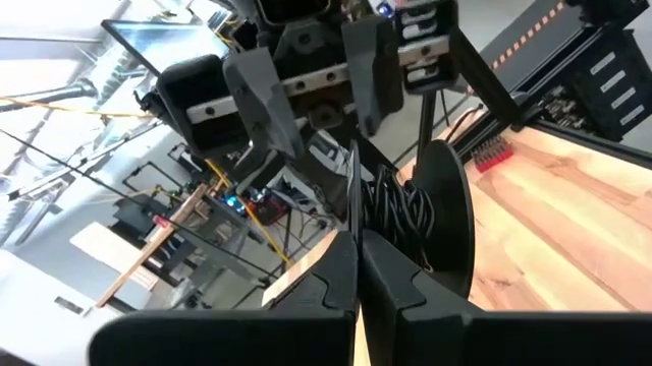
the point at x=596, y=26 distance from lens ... 60.8 cm
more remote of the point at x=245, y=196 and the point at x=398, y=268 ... the point at x=245, y=196
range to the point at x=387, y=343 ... 6.9 cm
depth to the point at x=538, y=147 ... 54.4 cm
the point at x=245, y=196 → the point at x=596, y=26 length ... 98.7 cm
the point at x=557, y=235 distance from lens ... 41.6 cm
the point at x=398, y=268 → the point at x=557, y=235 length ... 44.1 cm
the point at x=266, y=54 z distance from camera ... 18.3 cm
